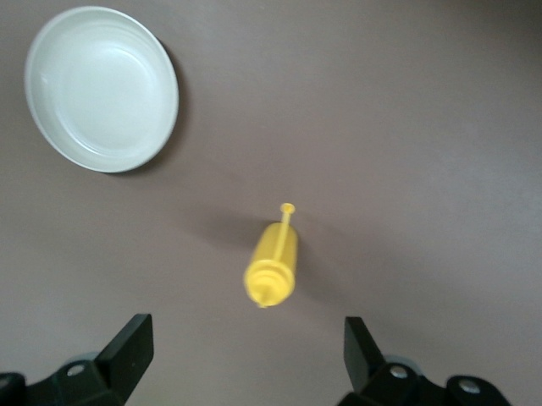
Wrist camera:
- From the jaws, how far left or right is the off-white plate seen at column 102, row 89 in cm? Return JSON. Count left as positive.
- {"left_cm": 21.1}
- How far does the hand have to reach forward to get level with the off-white plate seen at column 102, row 89 in cm? Return JSON.
- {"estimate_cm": 28.9}
- End effector frame, image vertical: up or down toward the off-white plate seen at column 102, row 89? Return JSON.
- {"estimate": "up"}
